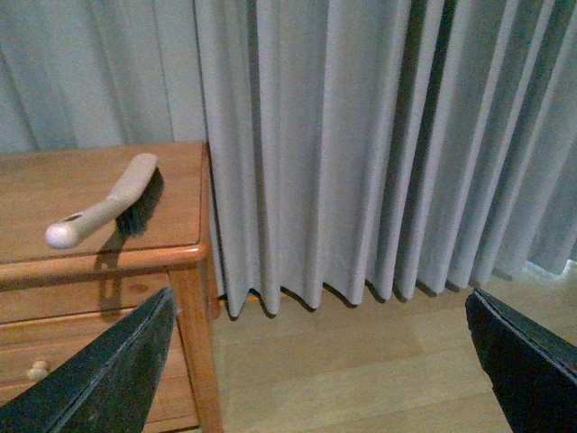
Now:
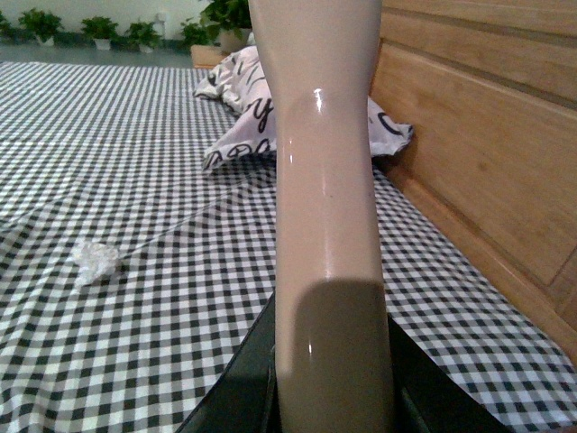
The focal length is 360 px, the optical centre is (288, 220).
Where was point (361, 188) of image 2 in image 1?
moved
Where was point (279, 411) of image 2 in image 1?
moved
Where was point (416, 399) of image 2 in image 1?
on the gripper
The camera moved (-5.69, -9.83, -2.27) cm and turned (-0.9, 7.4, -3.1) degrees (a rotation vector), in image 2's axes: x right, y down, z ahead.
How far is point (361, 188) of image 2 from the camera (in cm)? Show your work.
Match in image 1: it moved, so can't triangulate
Depth ≈ 8.2 cm
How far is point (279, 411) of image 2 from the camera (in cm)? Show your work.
Match in image 1: it moved, so can't triangulate
Depth ≈ 6.8 cm
